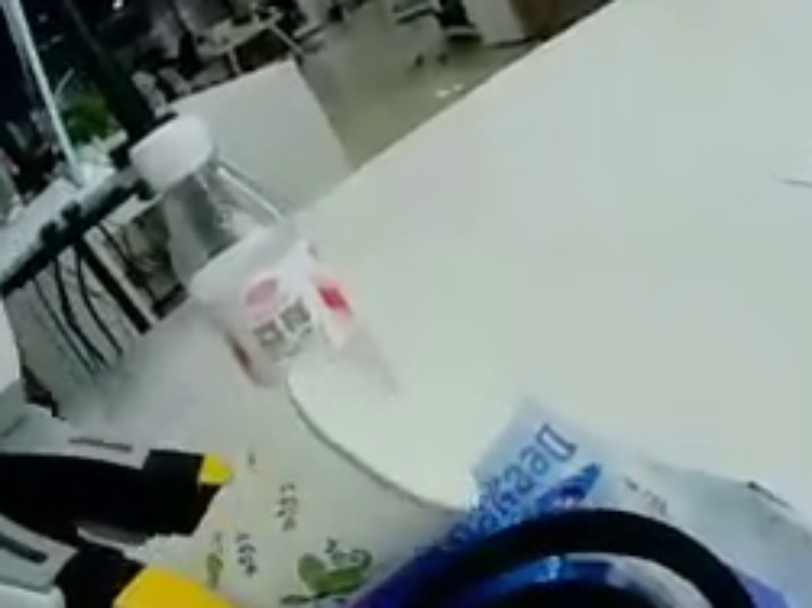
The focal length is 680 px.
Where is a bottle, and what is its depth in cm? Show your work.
Location: (250, 273)
Endpoints: (185, 288), (279, 214)
Apparent span = √((279 - 185)² + (288 - 214)²) = 120 px
Physical span ≈ 4.8 cm
Distance from the camera = focal length × physical span / apparent span = 680 × 4.8 / 120 = 27.2 cm
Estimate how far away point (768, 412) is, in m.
0.23
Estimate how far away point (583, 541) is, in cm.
17.1
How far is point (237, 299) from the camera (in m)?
0.26
